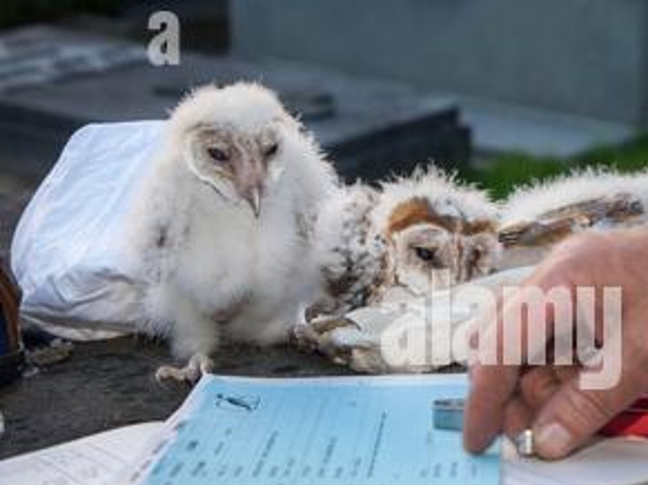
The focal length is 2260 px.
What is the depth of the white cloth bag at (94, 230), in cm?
122.8
